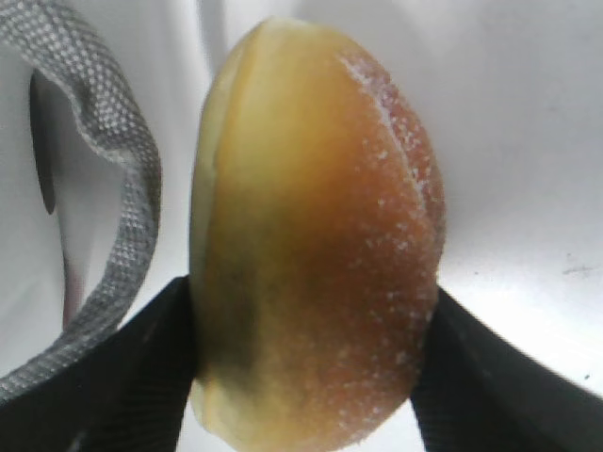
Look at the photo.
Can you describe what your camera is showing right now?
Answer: A rounded, golden-brown object that looks like a bread roll or a potato fills the middle of the view, with dark shapes on either side of its lower part. Behind it is a pale, smooth surface. A grey woven strap or cord curves along the left side.
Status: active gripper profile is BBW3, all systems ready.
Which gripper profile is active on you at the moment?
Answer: The active gripper profile is BBW3.
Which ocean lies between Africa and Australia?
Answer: The Indian Ocean
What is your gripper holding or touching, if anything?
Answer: A golden-brown, rounded food-like item
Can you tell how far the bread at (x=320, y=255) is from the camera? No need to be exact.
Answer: 85 millimeters
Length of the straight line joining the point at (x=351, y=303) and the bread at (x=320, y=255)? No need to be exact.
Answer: 12 millimeters
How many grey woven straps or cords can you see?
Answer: One
